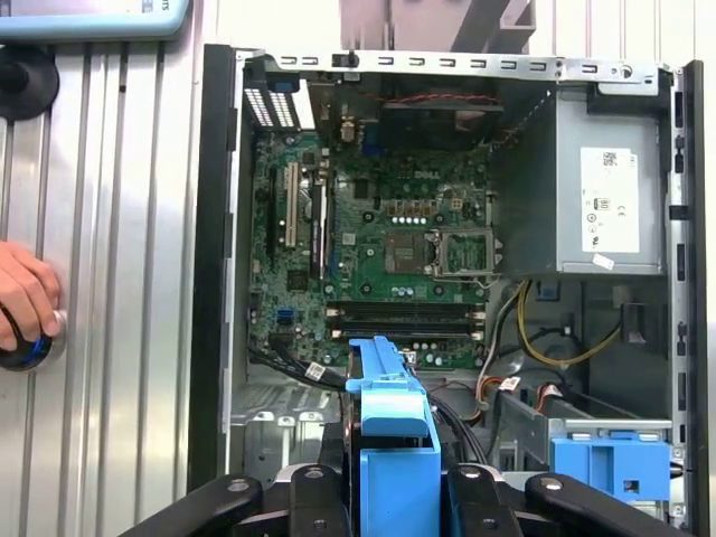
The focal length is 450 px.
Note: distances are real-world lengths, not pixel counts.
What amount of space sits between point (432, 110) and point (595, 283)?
25.9 centimetres

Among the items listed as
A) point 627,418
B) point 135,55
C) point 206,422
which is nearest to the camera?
point 206,422

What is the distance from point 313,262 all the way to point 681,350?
0.939ft

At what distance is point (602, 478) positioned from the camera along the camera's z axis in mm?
307

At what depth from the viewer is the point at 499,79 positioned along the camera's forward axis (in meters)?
0.32

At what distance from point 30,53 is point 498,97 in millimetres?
491

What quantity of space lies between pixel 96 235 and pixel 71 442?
221 mm

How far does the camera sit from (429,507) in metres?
0.12

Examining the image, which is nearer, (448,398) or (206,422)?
(206,422)

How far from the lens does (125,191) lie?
1.575 feet

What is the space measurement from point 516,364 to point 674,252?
19.3 centimetres

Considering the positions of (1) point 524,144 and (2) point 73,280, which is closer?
(1) point 524,144

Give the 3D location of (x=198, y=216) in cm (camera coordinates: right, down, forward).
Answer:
(-10.7, -3.9, 30.3)

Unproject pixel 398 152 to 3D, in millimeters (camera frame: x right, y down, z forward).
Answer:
(46, -127, 467)

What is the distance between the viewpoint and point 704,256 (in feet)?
1.02

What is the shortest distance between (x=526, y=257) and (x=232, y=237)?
0.796 ft

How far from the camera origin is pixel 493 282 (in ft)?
1.45

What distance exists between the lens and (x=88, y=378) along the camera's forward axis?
469 mm

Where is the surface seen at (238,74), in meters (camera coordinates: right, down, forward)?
(-0.083, -0.142, 0.315)

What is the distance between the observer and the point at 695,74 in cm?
31.6

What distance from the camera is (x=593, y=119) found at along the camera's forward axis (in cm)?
32.9

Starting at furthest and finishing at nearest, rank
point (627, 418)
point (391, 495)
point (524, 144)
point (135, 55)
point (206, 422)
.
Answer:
point (135, 55) → point (524, 144) → point (627, 418) → point (206, 422) → point (391, 495)
